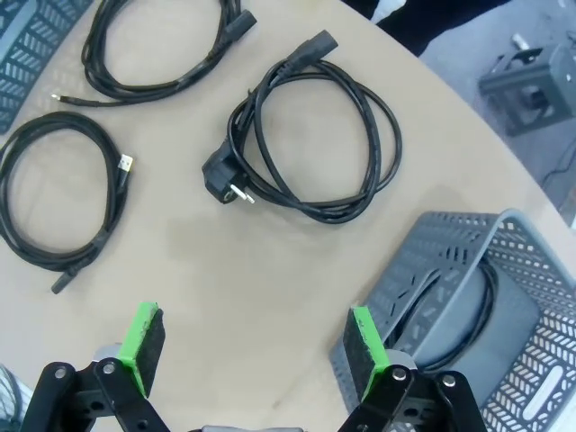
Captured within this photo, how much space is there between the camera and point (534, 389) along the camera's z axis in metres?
0.314

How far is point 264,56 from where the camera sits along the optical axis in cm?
28.8

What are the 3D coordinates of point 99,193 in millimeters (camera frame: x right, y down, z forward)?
(-185, -29, 285)

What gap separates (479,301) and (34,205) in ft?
1.715

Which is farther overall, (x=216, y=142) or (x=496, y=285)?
(x=496, y=285)

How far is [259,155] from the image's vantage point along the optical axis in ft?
0.984

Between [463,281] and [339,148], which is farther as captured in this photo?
[339,148]

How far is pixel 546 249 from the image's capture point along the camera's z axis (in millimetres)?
215

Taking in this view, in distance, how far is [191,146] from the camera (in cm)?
29.1

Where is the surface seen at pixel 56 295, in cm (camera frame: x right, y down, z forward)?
(-25.4, 7.8, 29.1)

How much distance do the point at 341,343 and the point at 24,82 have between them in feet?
1.431

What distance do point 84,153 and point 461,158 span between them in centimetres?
39.8

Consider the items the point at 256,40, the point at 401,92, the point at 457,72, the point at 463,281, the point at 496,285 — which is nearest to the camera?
the point at 463,281

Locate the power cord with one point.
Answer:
(219, 175)

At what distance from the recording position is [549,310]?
0.347 meters

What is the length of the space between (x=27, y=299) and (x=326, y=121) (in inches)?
15.15

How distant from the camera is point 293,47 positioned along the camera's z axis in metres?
0.290

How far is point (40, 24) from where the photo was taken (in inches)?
8.04
